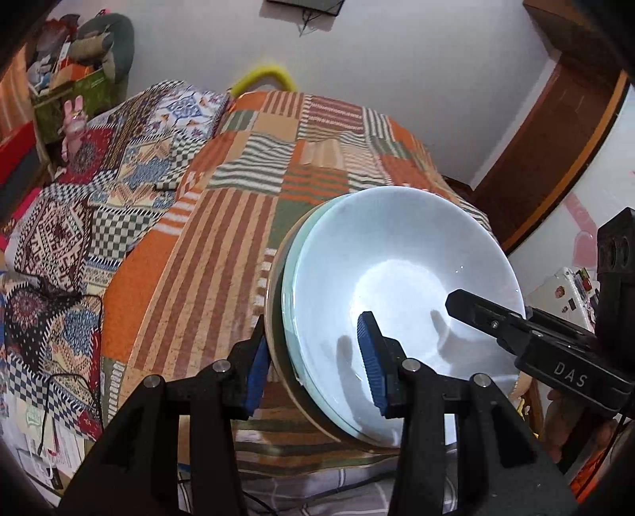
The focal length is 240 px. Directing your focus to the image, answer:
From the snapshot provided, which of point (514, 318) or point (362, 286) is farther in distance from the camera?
point (362, 286)

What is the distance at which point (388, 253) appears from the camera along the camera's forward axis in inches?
6.19

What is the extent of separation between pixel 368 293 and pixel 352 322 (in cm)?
2.3

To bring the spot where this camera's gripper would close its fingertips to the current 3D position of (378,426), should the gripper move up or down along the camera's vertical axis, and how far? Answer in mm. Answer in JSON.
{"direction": "down", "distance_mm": 36}

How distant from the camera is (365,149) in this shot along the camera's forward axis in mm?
587

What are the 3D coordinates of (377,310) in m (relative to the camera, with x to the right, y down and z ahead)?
(0.037, 0.034, 0.147)

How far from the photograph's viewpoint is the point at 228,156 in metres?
0.484

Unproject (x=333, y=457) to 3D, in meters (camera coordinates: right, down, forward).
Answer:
(0.014, 0.187, 0.170)

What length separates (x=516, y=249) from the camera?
1.190 metres

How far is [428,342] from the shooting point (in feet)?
0.475

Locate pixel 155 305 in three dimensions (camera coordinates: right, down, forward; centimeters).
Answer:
(-18.1, 5.4, 22.3)

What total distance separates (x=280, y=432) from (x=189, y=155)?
21.37 inches

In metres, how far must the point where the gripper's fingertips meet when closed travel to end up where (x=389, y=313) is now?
0.049

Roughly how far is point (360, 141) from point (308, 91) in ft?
3.152

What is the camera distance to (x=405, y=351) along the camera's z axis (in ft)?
0.457

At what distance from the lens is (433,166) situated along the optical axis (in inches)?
30.36

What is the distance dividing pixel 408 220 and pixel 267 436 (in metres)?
0.210

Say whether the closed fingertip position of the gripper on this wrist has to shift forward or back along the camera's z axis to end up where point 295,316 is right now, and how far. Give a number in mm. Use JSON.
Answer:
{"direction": "back", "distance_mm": 38}

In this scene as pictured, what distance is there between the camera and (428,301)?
0.514 ft

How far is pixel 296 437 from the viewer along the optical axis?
173 millimetres

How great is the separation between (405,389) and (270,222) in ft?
0.981

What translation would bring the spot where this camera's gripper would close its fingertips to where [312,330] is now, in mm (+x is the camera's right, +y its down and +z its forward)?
(-3, -1, -23)

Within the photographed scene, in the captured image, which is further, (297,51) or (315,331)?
(297,51)

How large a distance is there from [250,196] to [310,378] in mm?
321

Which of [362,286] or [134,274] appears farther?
[134,274]

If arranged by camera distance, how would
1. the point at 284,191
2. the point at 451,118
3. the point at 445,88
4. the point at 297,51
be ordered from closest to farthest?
1. the point at 284,191
2. the point at 297,51
3. the point at 445,88
4. the point at 451,118

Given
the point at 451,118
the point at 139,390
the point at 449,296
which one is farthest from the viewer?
the point at 451,118
